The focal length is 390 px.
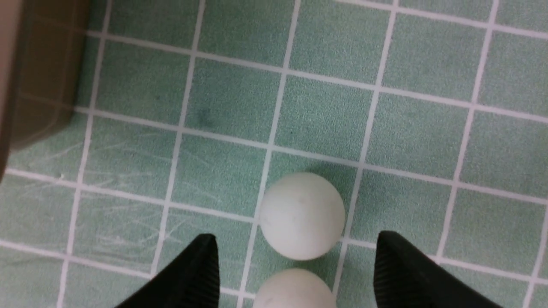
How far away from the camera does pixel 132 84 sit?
0.203 meters

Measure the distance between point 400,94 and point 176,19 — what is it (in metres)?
0.120

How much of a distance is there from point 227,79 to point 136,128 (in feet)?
0.179

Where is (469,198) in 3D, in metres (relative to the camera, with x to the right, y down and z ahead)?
(0.095, 0.019, 0.198)

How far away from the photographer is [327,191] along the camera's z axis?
6.81 inches

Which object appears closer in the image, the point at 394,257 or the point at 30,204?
the point at 394,257

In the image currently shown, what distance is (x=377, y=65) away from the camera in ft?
0.646

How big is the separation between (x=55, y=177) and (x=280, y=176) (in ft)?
0.394

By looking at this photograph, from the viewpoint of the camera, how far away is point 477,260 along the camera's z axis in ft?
0.655

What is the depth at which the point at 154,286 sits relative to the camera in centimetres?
8.5

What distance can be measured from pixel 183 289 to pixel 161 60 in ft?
0.482

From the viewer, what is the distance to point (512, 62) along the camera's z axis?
193mm

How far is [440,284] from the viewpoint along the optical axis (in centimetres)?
8.3

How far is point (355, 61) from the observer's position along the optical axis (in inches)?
7.76

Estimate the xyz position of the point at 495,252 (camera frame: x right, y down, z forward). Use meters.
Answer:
(0.108, 0.047, 0.199)

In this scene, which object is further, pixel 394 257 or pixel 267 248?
pixel 267 248

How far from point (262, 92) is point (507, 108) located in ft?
0.405

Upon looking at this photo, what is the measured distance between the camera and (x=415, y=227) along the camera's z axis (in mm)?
200

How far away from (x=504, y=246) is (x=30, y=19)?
0.732 feet

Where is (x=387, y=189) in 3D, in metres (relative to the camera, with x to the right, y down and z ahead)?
(0.054, 0.015, 0.200)
